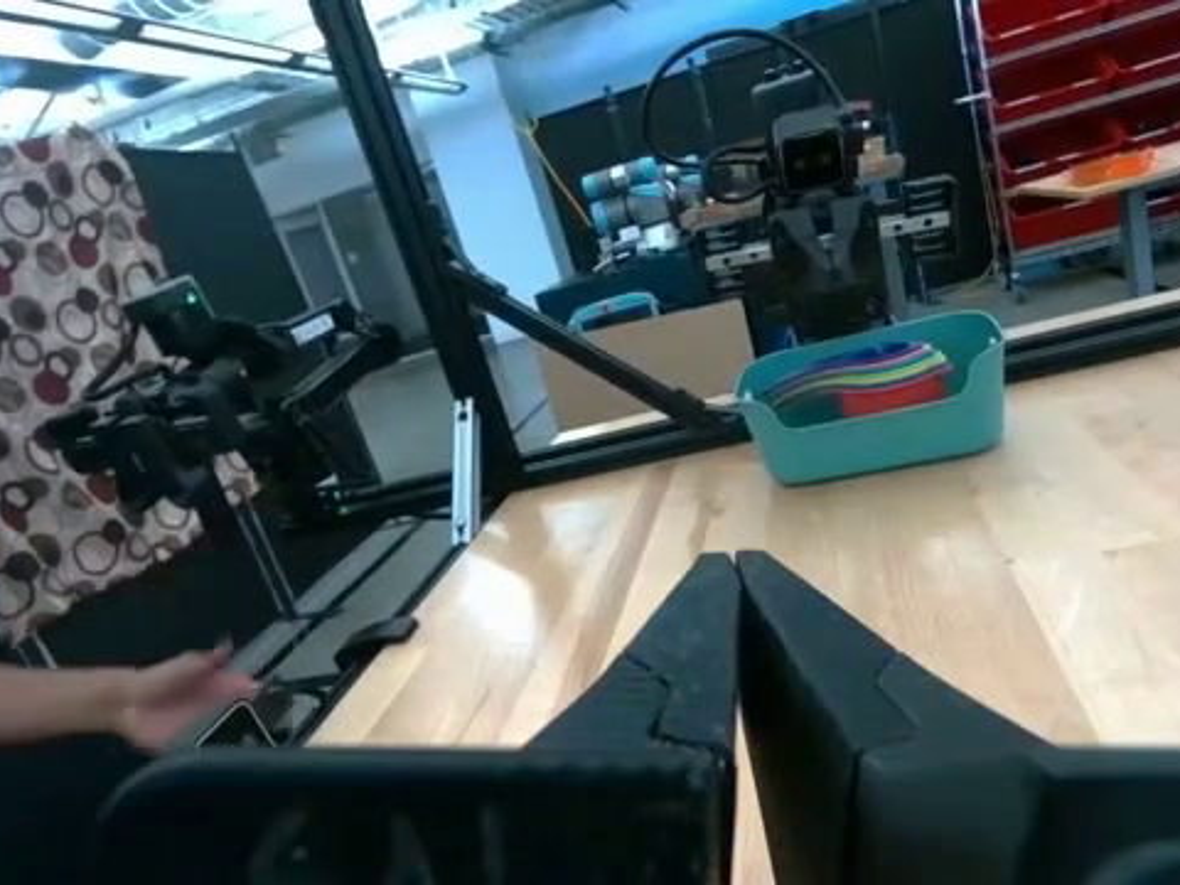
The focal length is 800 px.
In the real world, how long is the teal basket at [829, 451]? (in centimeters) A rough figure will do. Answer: 18 cm
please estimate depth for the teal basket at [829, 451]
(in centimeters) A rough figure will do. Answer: 58 cm
